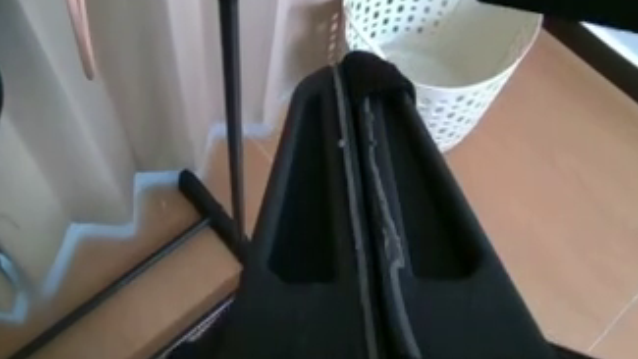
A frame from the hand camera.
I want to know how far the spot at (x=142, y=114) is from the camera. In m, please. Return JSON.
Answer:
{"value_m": 1.18}
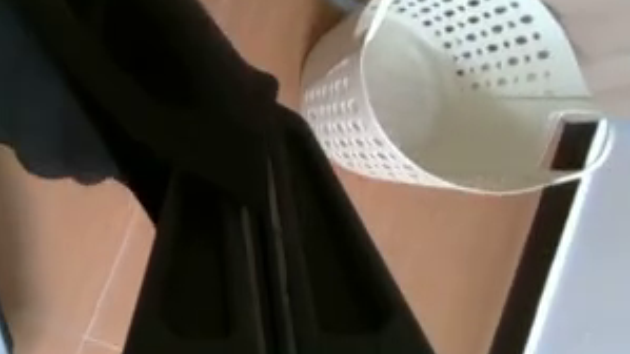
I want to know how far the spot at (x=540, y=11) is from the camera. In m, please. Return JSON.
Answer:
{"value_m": 1.19}
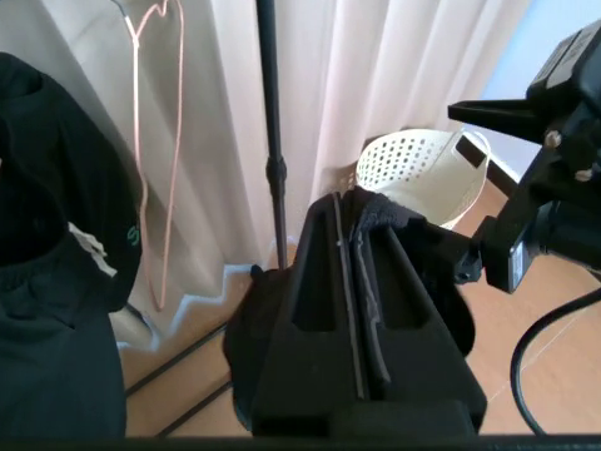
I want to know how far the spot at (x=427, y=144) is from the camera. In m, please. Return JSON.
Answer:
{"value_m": 1.40}
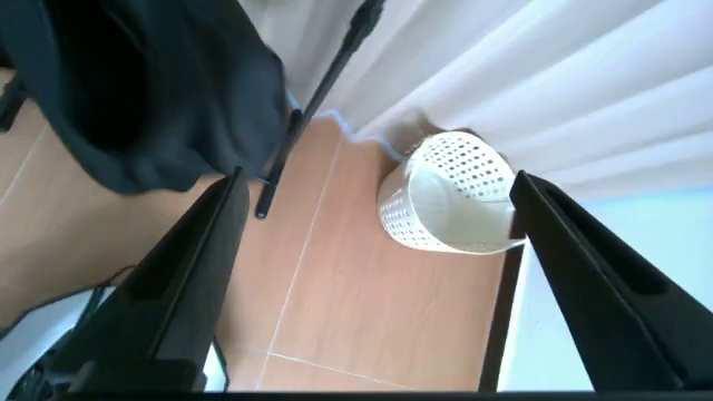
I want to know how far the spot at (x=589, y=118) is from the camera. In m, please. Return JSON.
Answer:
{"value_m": 0.85}
